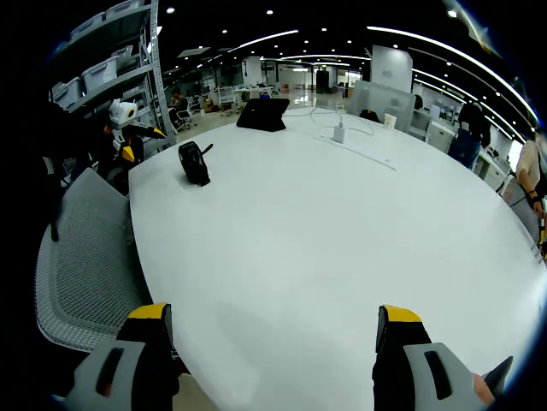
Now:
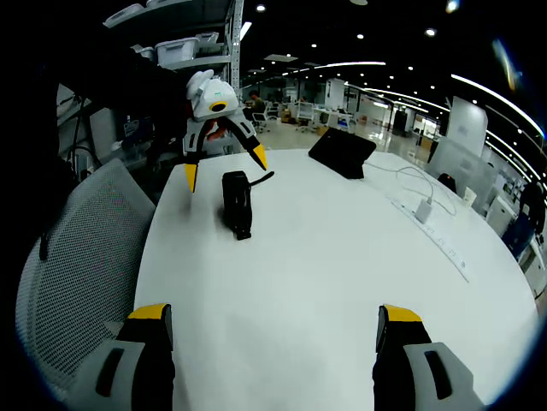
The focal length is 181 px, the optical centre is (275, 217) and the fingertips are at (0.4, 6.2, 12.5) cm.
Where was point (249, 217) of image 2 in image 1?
[205, 169]
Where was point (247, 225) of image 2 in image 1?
[206, 174]
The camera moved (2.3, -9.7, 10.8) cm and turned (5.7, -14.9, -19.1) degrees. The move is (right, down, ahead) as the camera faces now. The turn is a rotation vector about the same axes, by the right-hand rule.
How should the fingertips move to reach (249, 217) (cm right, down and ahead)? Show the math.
In image 1: (205, 169)
Lens distortion: too large to triangulate
Depth ≈ 30.1 cm
Right of the camera = (x - centre x) · depth / focal length = (249 - 275) · 30.1 / 181 = -4.3 cm
Down from the camera = (y - centre y) · depth / focal length = (217 - 217) · 30.1 / 181 = 0.0 cm
From the fingertips = (right, down, depth) - fingertips = (-4.3, 0.0, 30.1) - (0.4, 6.2, 12.5) = (-4.7, -6.2, 17.6) cm
Would the fingertips close on that exact spot? no
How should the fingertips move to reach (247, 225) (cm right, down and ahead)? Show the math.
In image 1: (206, 174)
Lens distortion: too large to triangulate
Depth ≈ 30.0 cm
Right of the camera = (x - centre x) · depth / focal length = (247 - 275) · 30.0 / 181 = -4.6 cm
Down from the camera = (y - centre y) · depth / focal length = (225 - 217) · 30.0 / 181 = 1.3 cm
From the fingertips = (right, down, depth) - fingertips = (-4.6, 1.3, 30.0) - (0.4, 6.2, 12.5) = (-5.0, -4.9, 17.5) cm
Would the fingertips close on that exact spot? no
